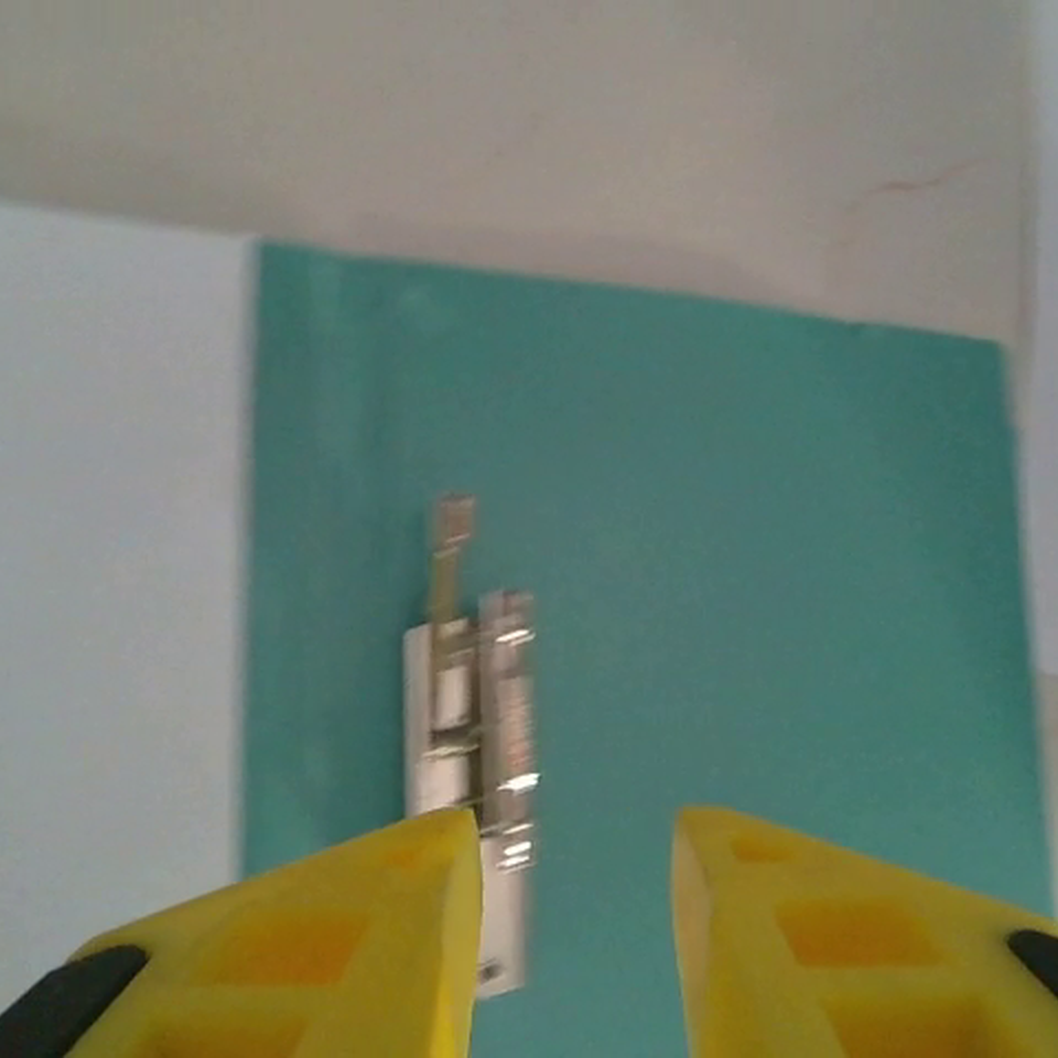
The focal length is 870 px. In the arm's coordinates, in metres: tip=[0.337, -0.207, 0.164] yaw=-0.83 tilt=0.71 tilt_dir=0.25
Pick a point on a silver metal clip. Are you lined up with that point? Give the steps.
Silver metal clip: pixel (468, 706)
Where the gripper would land if lowered vertically: (365, 749)
Error right in the picture ≈ 0.027 m
Error up in the picture ≈ 0.010 m
Picture right, in the arm's axes = (cos(yaw), sin(yaw)) = (cos(-0.83), sin(-0.83)) = (0.675, -0.738)
Picture up, in the arm's axes = (-sin(yaw), cos(yaw)) = (0.738, 0.675)
Move = error right × picture right + error up × picture up = 0.027 × (0.675, -0.738) + 0.010 × (0.738, 0.675) = (0.026, -0.013) m
Goal = tip + move = (0.337, -0.207) + (0.026, -0.013) = (0.363, -0.220) m
Distance to move = √(0.026² + (-0.013)²) = 0.029 m
Lined up (within 0.02 m)? 0.029 ≥ 0.02, so no
